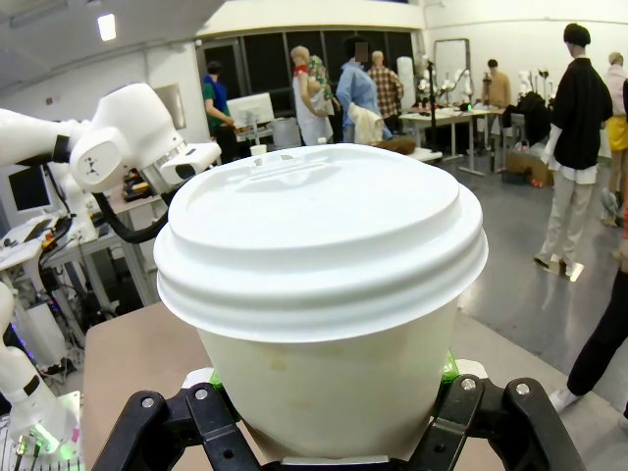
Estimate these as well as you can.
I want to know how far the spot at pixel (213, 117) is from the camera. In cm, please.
404.9 cm
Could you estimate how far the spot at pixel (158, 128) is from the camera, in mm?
471 mm
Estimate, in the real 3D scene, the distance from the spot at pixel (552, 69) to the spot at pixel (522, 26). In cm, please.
95.1 cm
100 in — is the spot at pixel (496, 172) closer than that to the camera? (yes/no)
no
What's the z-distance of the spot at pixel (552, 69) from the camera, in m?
4.506 m
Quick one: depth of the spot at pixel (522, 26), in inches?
183.6 in
